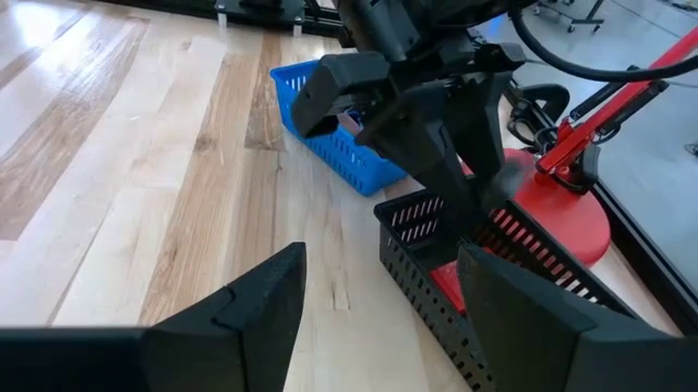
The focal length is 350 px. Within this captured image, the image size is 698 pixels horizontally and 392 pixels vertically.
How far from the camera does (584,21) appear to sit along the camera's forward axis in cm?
430.3

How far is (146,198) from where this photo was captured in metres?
0.27

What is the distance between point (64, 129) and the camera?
1.009 feet

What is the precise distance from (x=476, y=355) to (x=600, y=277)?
19.1cm

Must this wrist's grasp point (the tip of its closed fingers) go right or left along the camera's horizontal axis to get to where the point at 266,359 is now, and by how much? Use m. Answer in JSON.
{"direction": "left", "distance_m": 0.028}

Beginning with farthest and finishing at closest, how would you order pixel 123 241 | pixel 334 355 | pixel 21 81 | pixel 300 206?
pixel 21 81, pixel 300 206, pixel 123 241, pixel 334 355

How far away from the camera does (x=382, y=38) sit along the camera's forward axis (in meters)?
0.21

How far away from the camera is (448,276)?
0.26m

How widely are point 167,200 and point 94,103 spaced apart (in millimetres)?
152

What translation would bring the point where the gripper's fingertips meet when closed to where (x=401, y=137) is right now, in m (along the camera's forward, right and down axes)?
(0.102, 0.020, -0.054)

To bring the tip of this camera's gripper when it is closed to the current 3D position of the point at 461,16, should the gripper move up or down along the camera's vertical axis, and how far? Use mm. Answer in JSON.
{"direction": "up", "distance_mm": 121}

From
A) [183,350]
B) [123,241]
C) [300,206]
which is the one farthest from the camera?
[300,206]

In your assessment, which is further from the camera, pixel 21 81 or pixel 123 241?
pixel 21 81

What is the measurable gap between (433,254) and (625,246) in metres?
0.20

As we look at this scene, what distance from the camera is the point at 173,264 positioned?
240 mm

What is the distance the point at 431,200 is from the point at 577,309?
0.21 metres

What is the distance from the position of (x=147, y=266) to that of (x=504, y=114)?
0.46 m

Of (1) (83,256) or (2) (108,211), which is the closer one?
(1) (83,256)

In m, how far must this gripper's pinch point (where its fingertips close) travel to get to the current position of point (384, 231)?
0.13

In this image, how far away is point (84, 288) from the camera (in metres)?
0.22

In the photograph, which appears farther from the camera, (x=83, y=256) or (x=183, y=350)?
(x=83, y=256)

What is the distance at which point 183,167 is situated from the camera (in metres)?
0.30

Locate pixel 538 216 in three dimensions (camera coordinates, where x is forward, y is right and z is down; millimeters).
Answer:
(310, 166, 16)

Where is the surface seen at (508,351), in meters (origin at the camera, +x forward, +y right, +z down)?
(0.078, 0.035, 0.034)

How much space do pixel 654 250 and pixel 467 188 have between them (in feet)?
0.80

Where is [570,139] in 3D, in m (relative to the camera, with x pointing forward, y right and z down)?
(0.294, 0.185, -0.049)

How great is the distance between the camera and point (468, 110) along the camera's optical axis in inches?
9.38
